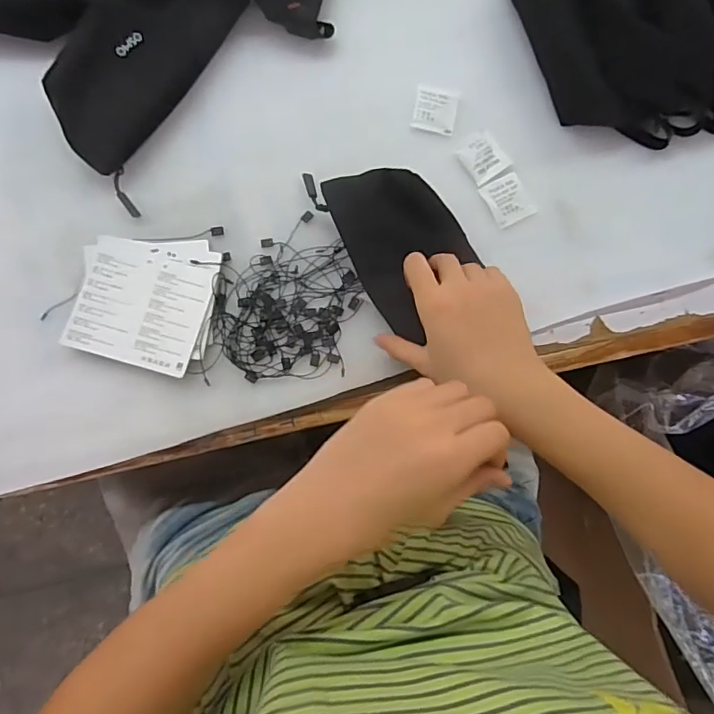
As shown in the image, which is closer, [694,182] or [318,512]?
[318,512]

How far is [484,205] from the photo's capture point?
0.46m

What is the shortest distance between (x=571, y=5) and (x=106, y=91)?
40.1 cm

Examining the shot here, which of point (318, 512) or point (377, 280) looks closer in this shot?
point (318, 512)

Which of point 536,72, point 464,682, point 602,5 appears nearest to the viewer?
point 464,682

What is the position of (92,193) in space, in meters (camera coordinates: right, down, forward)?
(-0.221, -0.138, 0.443)

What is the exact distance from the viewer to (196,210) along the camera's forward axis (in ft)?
1.47

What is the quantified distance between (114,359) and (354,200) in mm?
231

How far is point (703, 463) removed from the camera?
117.7 centimetres

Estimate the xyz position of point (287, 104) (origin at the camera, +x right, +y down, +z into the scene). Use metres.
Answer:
(-0.061, -0.227, 0.459)

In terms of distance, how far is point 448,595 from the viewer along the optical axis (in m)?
0.33

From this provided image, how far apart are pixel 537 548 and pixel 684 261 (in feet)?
0.98

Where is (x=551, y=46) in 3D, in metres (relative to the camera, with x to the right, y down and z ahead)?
(0.175, -0.279, 0.447)

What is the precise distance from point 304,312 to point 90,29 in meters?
0.29

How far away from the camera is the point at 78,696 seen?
0.29m

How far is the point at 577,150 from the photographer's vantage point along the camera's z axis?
46.4cm

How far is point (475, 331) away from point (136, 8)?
39.0 centimetres

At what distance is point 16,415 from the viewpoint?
43.6 centimetres

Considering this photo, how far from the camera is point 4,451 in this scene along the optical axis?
0.43m

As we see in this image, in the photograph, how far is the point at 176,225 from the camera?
17.51 inches

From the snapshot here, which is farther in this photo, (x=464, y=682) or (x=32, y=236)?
(x=32, y=236)

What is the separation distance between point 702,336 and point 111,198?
1.760ft

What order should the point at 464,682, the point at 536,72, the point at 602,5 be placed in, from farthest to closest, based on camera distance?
the point at 536,72 > the point at 602,5 > the point at 464,682
